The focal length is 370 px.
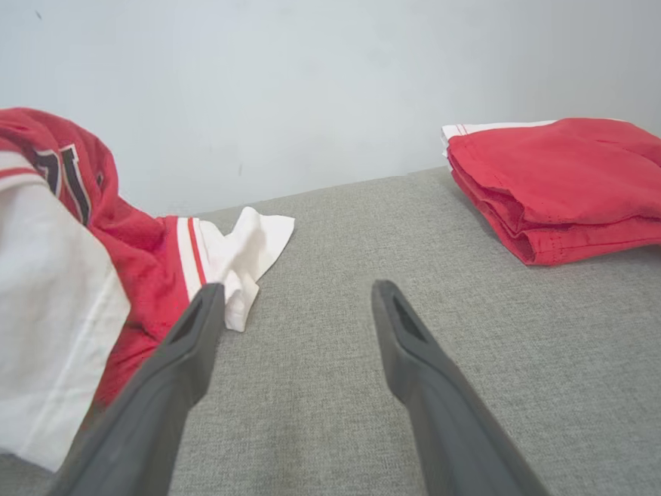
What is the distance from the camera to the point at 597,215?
209 millimetres

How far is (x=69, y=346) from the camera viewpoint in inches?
6.31

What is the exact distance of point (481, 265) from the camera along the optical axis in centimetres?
23.1

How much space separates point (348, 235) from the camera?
289mm

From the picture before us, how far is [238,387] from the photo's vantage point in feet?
0.588

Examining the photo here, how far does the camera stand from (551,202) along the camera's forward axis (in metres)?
0.220

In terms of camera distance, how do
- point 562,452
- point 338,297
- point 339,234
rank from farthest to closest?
1. point 339,234
2. point 338,297
3. point 562,452

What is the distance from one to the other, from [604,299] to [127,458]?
0.741 ft

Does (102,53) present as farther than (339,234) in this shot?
Yes

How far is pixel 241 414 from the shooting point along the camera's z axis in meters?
0.166

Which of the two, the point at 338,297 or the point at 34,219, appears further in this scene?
the point at 338,297

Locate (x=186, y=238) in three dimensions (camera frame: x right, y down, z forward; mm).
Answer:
(-98, -7, 245)

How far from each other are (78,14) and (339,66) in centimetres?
32.9

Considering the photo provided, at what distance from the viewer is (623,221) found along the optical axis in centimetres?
21.0

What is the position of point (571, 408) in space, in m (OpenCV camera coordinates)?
(0.100, 0.066, 0.149)

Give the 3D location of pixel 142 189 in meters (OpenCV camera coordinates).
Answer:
(-0.286, -0.090, 0.554)

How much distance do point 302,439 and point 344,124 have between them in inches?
17.73

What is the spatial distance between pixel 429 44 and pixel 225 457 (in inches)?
19.99

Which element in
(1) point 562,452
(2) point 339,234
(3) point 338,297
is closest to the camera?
(1) point 562,452

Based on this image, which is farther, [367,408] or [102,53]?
[102,53]

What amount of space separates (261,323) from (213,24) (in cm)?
41.7

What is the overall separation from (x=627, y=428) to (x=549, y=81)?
49.6 centimetres

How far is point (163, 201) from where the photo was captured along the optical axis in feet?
1.852
